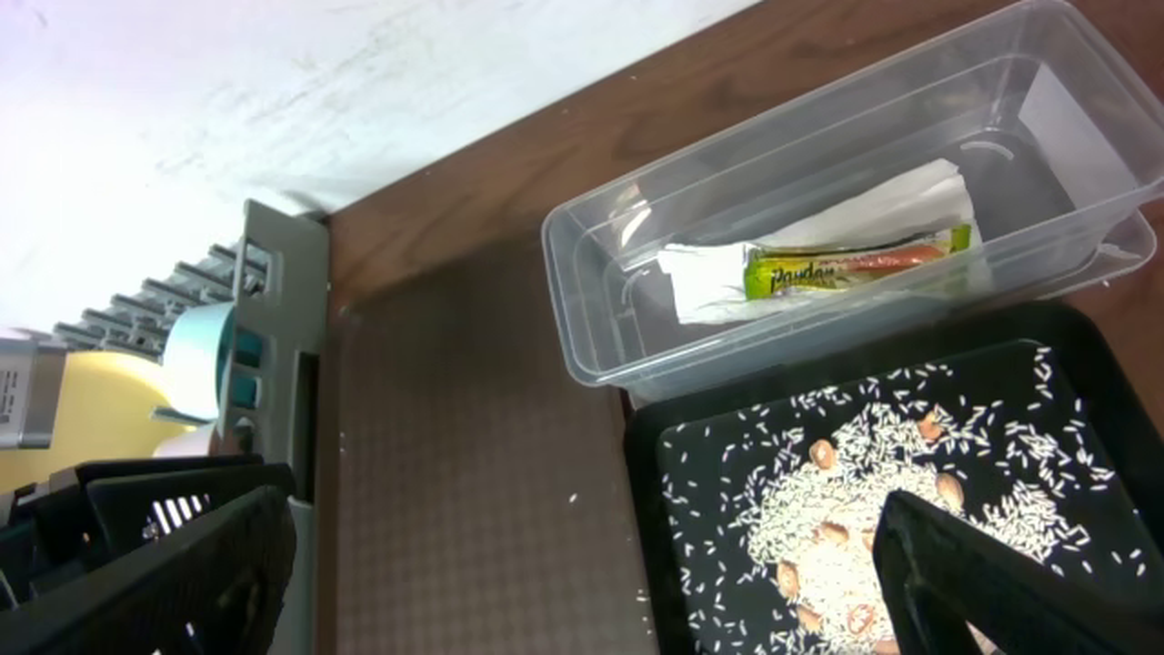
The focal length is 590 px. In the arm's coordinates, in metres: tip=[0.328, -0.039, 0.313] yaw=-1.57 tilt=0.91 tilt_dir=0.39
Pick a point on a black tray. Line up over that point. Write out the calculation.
Black tray: at (1044, 324)
Where the gripper would land: (804, 562)
Gap right in the image: about 0.149 m
Gap up in the image: about 0.126 m
Image right, in the arm's axes = (cos(yaw), sin(yaw)) = (cos(-1.57), sin(-1.57)) = (0.001, -1.000)
Image up, in the arm's axes = (-sin(yaw), cos(yaw)) = (1.000, 0.001)
Move = gap right * image right + gap up * image up = 0.149 * (0.001, -1.000) + 0.126 * (1.000, 0.001) = (0.126, -0.149) m
Goal = tip + move = (0.328, -0.039) + (0.126, -0.149) = (0.454, -0.188) m
Distance to move = sqrt(0.126^2 + (-0.149)^2) = 0.195 m
Lined up before the move (within 0.02 m)? 0.195 >= 0.02, so no
